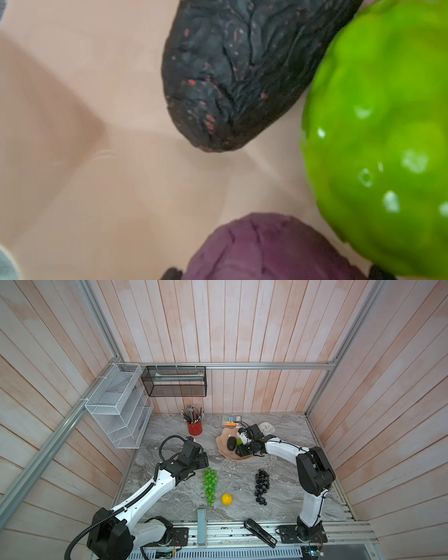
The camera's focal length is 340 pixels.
(1) Between the point at [307, 9] and the dark avocado at [269, 3], what's the distance? Roughly is fine. Spell it out.
Solution: one centimetre
(2) how far behind the dark avocado at [269, 3], depth-wise, is the point at [85, 204]? Roughly is fine. Spell it out.
Solution: five centimetres
(3) How far apart, point to point, are the point at [138, 127] and the peach-pink fruit bowl at [46, 8]? Roughly is fine. Spell it out.
Solution: five centimetres
(4) the depth at the peach-pink fruit bowl at [46, 8]? Roughly is fine. Spell it out.
Solution: thirteen centimetres
(5) Taking depth into account, what's the distance between the point at [323, 115] and the point at [352, 70]? Roughly is fine. Spell it out.
Solution: one centimetre
(6) Is the point at [69, 80] more distant from the camera than 20 centimetres?
Solution: no
(7) What distance is there between the point at [69, 80] and the point at [85, 204]? Roughly is fine. Spell it out.
Solution: four centimetres
(8) Relative to the camera, is the point at [0, 147] farther off than the point at [352, 70]?
Solution: yes
